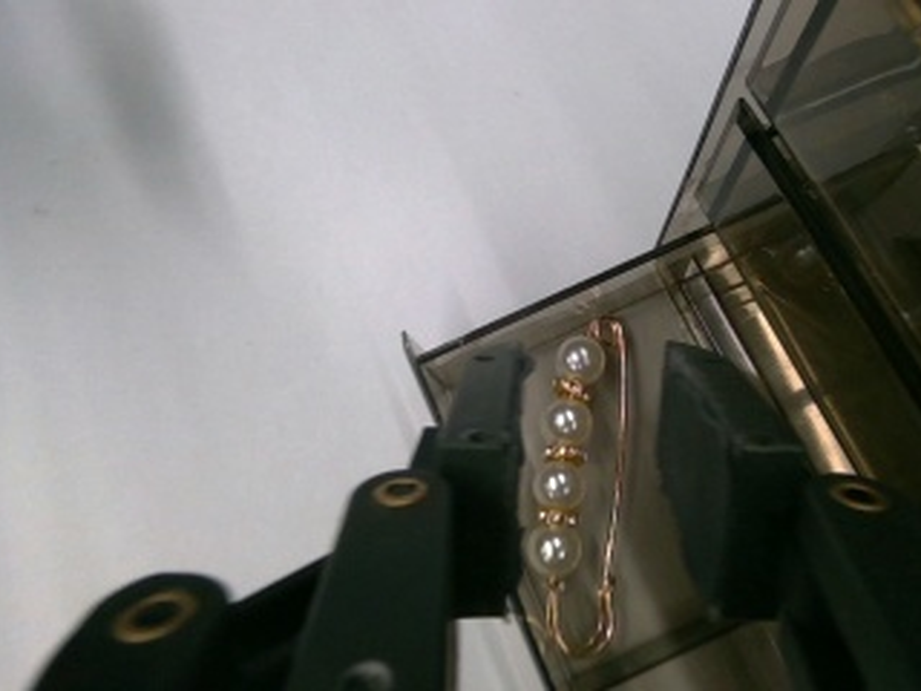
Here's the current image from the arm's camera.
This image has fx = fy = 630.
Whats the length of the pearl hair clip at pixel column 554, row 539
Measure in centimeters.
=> I make the pearl hair clip at pixel column 554, row 539 about 7.5 centimeters.
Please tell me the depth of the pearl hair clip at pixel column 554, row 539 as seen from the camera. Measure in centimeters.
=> It's about 14.3 centimeters away.
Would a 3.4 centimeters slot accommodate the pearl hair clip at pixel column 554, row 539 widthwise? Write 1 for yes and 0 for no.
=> 1
